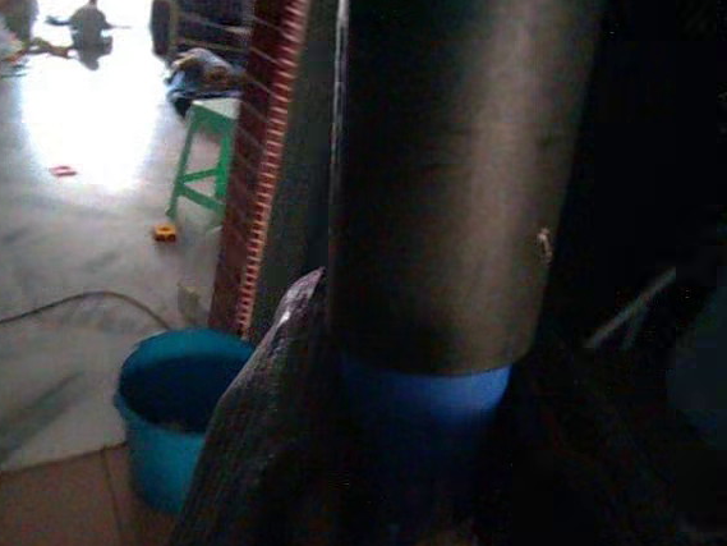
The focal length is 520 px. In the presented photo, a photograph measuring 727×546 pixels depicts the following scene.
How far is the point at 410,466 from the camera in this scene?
0.066 m

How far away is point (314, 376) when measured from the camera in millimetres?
65

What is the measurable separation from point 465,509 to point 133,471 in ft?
3.273

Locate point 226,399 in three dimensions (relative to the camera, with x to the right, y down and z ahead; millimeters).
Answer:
(-17, 16, 66)

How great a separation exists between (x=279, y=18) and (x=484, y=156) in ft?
2.742

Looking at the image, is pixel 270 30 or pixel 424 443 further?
pixel 270 30

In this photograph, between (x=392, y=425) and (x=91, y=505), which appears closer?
(x=392, y=425)

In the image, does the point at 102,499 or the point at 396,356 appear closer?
the point at 396,356

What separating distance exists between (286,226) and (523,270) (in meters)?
0.912

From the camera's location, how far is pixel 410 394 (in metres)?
0.061

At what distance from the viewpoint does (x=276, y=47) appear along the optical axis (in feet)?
2.610

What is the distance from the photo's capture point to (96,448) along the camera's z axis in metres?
1.002

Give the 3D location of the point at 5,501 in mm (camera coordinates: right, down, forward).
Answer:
(-607, 388, 877)

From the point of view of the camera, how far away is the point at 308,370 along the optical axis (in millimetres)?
65

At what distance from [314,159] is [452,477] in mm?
860

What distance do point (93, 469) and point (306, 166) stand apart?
2.246 ft

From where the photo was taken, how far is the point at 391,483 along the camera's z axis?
68mm

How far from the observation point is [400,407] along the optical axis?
0.203 feet

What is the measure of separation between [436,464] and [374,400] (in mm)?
12

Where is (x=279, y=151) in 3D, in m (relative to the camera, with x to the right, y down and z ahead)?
(-0.142, -0.204, 0.869)

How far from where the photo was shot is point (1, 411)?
1014 millimetres
